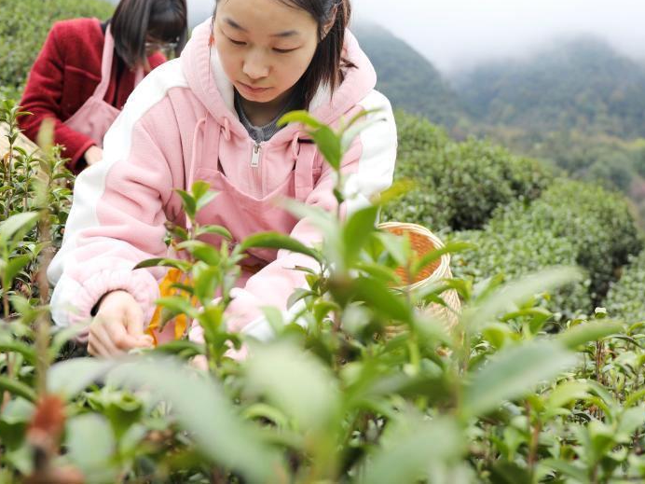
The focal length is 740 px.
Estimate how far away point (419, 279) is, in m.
2.158
